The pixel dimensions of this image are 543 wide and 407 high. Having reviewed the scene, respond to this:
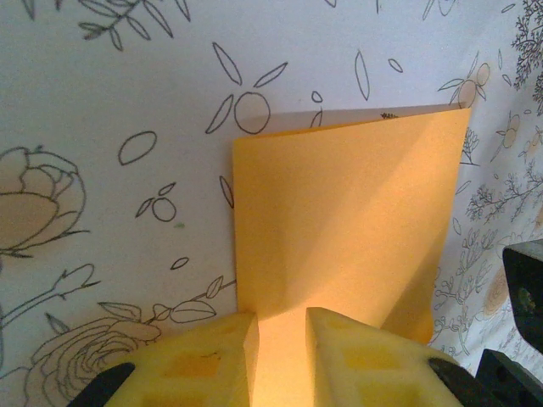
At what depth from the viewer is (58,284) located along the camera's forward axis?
0.062 meters

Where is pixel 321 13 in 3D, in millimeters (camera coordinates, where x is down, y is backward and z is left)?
(-44, -76, -11)

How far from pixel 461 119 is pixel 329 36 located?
0.231 ft

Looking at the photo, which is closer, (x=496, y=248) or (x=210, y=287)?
(x=210, y=287)

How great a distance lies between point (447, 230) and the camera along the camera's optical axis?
0.456 feet

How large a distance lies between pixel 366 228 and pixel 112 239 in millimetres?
75

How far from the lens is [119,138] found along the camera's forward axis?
0.060 meters

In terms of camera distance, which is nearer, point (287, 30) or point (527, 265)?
point (287, 30)

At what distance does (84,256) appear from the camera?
63mm

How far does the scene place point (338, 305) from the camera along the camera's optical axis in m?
0.112

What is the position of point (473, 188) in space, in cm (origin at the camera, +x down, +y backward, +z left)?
(-0.7, -14.4, -8.7)

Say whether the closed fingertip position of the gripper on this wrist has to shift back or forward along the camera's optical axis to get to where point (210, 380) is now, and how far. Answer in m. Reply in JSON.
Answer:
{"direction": "back", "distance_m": 0.035}

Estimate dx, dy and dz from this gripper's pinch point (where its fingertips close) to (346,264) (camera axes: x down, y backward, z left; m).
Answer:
(-0.015, -0.014, -0.022)

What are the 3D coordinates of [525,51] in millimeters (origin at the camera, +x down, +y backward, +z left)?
(-62, -133, -102)

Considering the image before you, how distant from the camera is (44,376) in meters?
0.065

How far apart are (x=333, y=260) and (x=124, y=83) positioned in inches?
2.94

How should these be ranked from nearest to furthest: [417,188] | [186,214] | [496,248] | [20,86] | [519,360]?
[20,86] → [186,214] → [417,188] → [496,248] → [519,360]

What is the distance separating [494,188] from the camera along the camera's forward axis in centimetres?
15.5

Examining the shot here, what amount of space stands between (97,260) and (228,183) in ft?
0.102

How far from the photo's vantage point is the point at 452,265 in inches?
6.09

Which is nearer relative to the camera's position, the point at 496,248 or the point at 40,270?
the point at 40,270

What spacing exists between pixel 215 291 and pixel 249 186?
28mm

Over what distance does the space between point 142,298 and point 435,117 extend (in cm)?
10.5

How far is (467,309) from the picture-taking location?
0.183m

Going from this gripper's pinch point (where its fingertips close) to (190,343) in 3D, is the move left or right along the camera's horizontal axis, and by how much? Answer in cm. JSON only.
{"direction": "left", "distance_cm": 2.0}

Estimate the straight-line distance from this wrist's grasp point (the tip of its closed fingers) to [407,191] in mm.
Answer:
62

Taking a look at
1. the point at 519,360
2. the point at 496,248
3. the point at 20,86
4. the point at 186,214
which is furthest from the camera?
the point at 519,360
